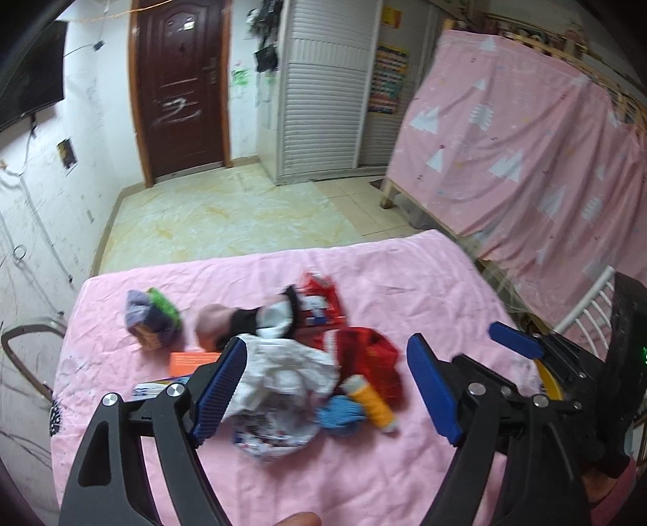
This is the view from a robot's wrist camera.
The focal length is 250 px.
The estimated depth of the red wrapper at (x=368, y=359) from the camera is 0.187 meters.
In camera coordinates, the pink-covered table at (x=404, y=465) has a depth of 0.153 meters.
From the lens, the blue scrap at (x=339, y=410) is about 0.163 meters away.
From the lens, the purple-green wad at (x=151, y=319) is about 0.178 meters away.
